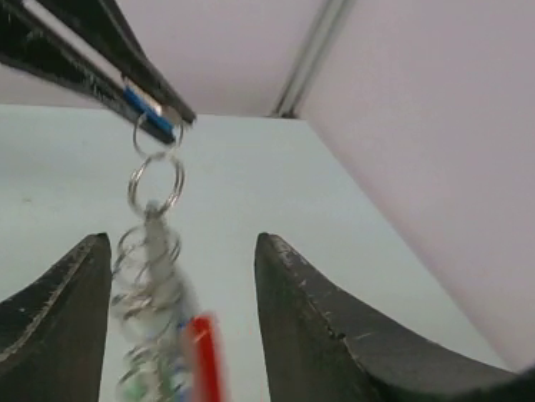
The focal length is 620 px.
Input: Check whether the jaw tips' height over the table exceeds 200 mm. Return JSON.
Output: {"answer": true}
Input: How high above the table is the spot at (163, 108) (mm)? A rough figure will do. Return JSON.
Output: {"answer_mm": 318}
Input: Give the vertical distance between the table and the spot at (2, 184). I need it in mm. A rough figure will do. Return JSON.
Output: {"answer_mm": 0}
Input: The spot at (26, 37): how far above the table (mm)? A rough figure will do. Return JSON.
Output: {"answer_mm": 337}
